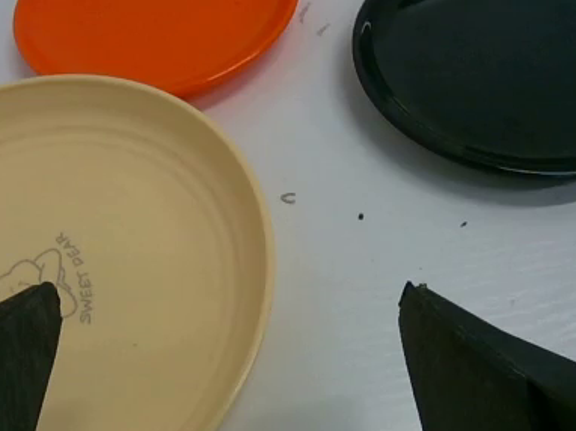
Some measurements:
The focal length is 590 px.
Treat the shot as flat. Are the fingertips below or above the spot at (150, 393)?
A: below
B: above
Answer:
B
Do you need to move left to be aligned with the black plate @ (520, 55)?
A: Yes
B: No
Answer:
B
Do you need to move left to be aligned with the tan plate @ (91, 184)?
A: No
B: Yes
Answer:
B
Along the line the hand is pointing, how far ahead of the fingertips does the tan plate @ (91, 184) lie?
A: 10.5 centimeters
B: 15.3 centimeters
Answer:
A
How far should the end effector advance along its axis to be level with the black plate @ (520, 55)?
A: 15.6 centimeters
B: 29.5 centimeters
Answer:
A
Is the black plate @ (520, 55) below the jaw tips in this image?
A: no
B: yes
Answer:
A
